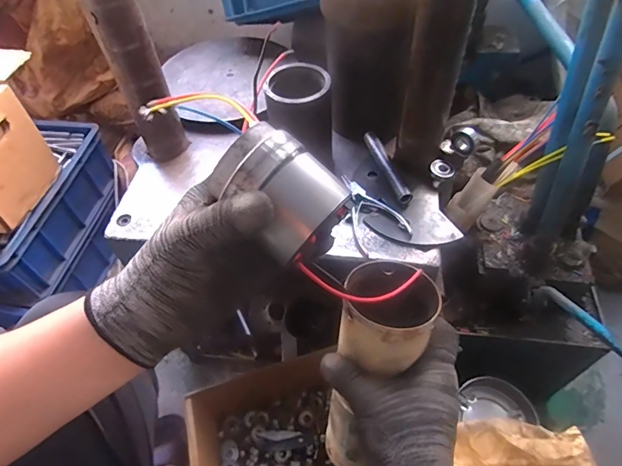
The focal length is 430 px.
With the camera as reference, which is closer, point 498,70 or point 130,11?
point 130,11

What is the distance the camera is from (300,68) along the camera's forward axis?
594 millimetres

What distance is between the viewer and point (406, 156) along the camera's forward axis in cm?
62.7

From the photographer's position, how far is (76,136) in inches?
40.92

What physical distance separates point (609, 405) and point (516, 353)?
0.27m

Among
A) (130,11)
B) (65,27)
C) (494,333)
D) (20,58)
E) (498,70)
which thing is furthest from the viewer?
(65,27)

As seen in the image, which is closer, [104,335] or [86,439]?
[104,335]

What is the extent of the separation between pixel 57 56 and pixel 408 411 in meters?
1.17

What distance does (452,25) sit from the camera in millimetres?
477

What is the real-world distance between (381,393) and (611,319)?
86.8 centimetres

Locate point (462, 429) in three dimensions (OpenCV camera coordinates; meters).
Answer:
(0.217, 0.281, 0.615)

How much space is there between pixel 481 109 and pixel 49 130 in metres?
0.99

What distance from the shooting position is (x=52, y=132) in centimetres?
101.8

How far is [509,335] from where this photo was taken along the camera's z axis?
0.69 m

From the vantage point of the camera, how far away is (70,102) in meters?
1.14

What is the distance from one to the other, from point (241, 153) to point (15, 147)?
73.2 cm

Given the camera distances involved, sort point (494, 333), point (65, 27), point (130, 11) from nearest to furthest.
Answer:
point (130, 11) → point (494, 333) → point (65, 27)

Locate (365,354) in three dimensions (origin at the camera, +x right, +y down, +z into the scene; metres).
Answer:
(0.043, 0.095, 0.335)

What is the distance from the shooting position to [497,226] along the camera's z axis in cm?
68.1

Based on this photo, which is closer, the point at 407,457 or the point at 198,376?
the point at 407,457

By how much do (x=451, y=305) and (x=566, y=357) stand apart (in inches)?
9.16

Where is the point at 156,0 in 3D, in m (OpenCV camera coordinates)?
(-0.402, -0.603, 1.121)

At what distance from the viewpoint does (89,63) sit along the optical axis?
3.641ft
